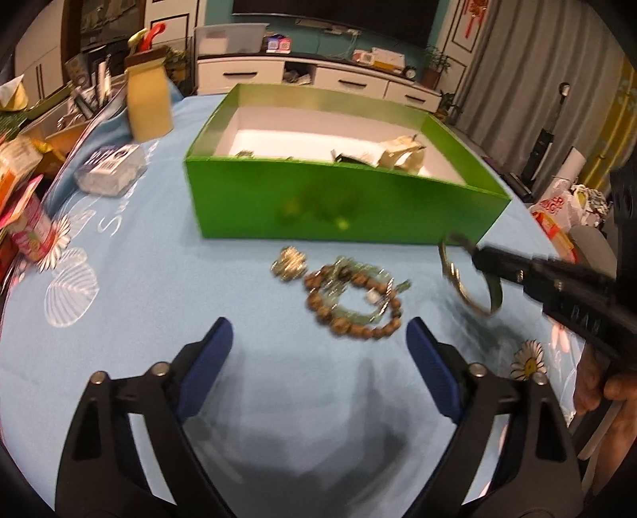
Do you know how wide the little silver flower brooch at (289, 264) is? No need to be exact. 21 mm
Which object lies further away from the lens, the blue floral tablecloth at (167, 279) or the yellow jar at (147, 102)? the yellow jar
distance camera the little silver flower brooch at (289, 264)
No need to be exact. 167 mm
